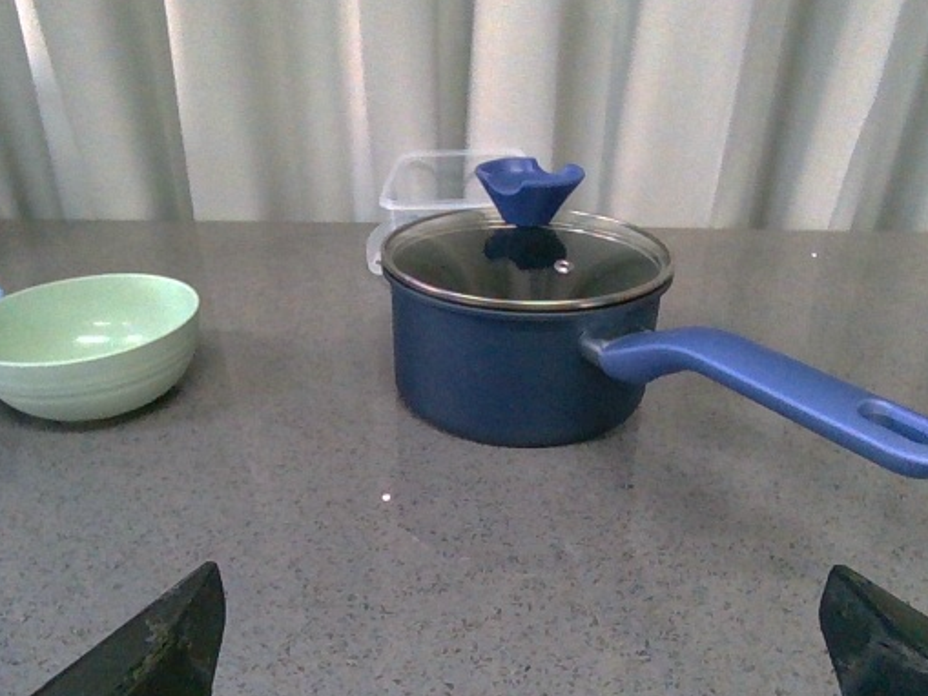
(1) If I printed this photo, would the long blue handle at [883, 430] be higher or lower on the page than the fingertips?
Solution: higher
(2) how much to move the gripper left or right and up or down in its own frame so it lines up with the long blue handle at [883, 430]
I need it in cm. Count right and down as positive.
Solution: 14.3, 5.9
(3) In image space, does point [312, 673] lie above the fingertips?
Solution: no
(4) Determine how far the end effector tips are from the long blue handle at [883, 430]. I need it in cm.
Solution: 20.9
